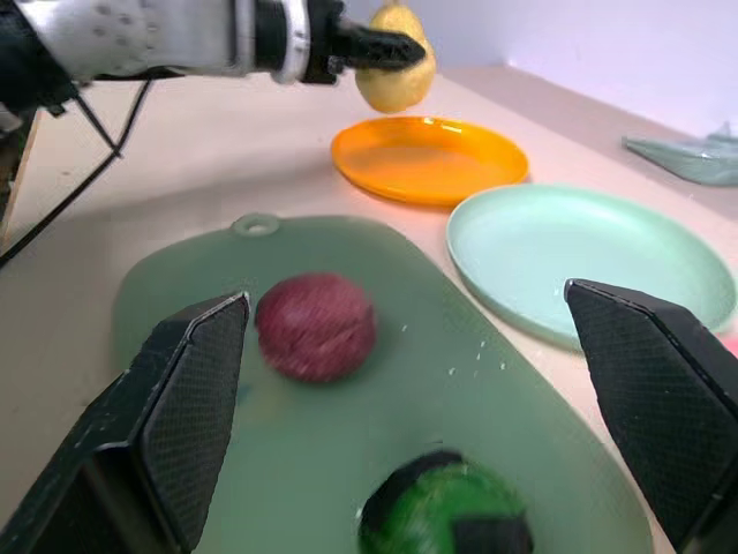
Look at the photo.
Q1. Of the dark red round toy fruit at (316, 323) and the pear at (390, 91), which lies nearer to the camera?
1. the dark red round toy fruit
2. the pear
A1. 1. the dark red round toy fruit

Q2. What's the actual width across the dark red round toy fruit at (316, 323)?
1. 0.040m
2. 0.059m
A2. 2. 0.059m

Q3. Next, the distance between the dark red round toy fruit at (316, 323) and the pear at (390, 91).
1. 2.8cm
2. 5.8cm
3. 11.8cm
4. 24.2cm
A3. 4. 24.2cm

